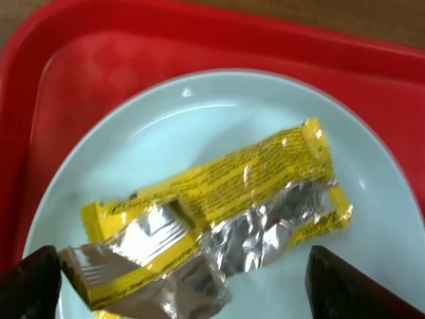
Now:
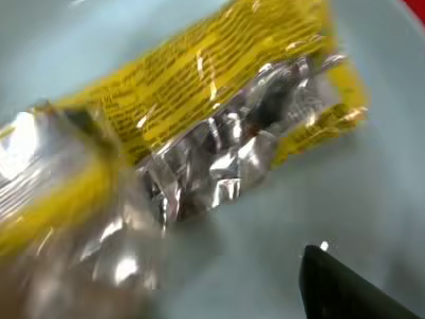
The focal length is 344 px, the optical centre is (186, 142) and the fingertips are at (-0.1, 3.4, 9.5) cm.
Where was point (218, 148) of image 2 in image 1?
[249, 231]
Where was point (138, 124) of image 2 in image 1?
[200, 210]
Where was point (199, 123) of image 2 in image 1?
[242, 215]
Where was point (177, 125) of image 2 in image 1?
[227, 213]
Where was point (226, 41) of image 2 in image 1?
[264, 164]
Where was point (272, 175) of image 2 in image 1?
[286, 254]
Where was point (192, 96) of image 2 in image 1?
[239, 196]
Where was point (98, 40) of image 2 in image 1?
[176, 147]
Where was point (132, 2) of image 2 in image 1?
[202, 121]
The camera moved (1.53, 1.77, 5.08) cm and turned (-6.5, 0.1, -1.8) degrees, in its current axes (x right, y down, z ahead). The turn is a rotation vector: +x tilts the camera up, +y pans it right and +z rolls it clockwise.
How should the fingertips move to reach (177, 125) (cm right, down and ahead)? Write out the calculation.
Same point in image 1: (227, 213)
Lens distortion: small
With the camera's turn undone = (227, 213) rotated by (6.5, -0.1, 1.8) degrees = (224, 174)
Shift in y = 174 - 125 = 49 px
Pixels from centre = 174 - 142 = 32 px
Depth = (focal length * move down - pixels from centre * move ahead) / shift = (344 * 1.77 - 32 * 5.08) / 49 = (608.88 - 162.56) / 49 = 446.32 / 49 = 9.1 cm
Right of the camera = (x - centre x) * depth / focal length = (177 - 186) * 9.1 / 344 = -0.2 cm
Down from the camera = (y - centre y) * depth / focal length = (125 - 142) * 9.1 / 344 = -0.4 cm
Offset = (right, down, depth) - fingertips = (-0.2, -0.4, 9.1) - (-0.1, 3.4, 9.5) = (-0.1, -3.8, -0.4) cm
Between the fingers? no
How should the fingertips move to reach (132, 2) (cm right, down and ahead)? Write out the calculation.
Same point in image 1: (202, 121)
Lens distortion: small
With the camera's turn undone = (202, 121) rotated by (6.5, -0.1, 1.8) degrees = (203, 82)
Shift in y = 82 - 2 = 80 px
Pixels from centre = 82 - 142 = -60 px
Depth = (focal length * move down - pixels from centre * move ahead) / shift = (344 * 1.77 - (-60) * 5.08) / 80 = (608.88 - (-304.8)) / 80 = 913.68 / 80 = 11.4 cm
Right of the camera = (x - centre x) * depth / focal length = (132 - 186) * 11.4 / 344 = -1.8 cm
Down from the camera = (y - centre y) * depth / focal length = (2 - 142) * 11.4 / 344 = -4.6 cm
Offset = (right, down, depth) - fingertips = (-1.8, -4.6, 11.4) - (-0.1, 3.4, 9.5) = (-1.7, -8.0, 1.9) cm
Between the fingers? no
